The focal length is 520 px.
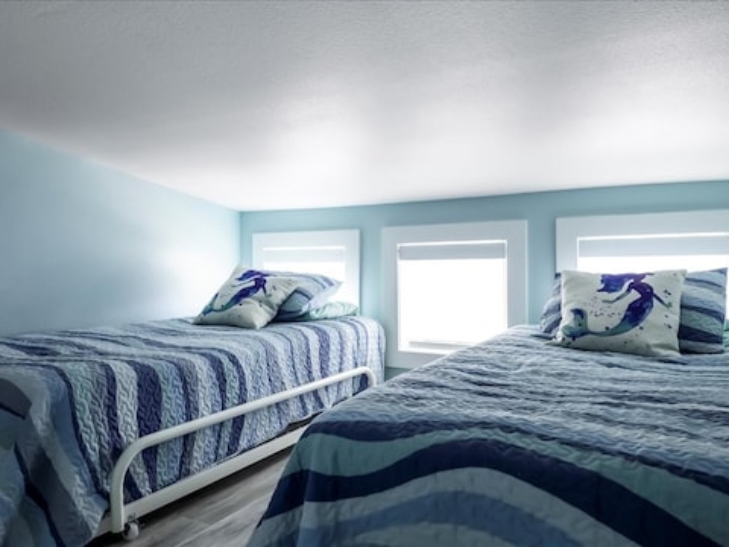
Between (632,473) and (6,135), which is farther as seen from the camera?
(6,135)

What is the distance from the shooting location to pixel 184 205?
12.0ft

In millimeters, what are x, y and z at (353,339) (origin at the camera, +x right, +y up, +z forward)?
(-73, -401, 3173)

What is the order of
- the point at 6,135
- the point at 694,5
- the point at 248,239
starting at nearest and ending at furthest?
1. the point at 694,5
2. the point at 6,135
3. the point at 248,239

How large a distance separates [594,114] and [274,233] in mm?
2525

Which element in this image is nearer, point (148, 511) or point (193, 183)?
point (148, 511)

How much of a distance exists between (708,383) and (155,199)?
10.4 feet

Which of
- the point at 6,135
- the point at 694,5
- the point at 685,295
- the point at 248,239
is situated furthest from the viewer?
the point at 248,239

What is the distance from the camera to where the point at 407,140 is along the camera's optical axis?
8.14 ft

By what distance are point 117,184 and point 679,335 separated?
304cm

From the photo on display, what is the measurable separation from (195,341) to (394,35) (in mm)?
1608

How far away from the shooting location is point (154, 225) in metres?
3.43

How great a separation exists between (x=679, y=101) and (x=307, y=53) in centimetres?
131

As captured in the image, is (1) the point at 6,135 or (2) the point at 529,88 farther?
(1) the point at 6,135

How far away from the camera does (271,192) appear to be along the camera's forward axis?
353 centimetres

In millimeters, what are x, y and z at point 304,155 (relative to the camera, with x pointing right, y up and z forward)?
(-323, 628, 2769)

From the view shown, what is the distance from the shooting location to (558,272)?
298 centimetres

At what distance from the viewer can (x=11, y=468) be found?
1.47 metres

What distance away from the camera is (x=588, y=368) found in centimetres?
162

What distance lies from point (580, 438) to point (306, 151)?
6.88ft

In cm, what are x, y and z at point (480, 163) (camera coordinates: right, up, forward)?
(59, 57, 273)

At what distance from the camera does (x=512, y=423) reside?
39.8 inches

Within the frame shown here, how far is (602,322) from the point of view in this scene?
2013 millimetres
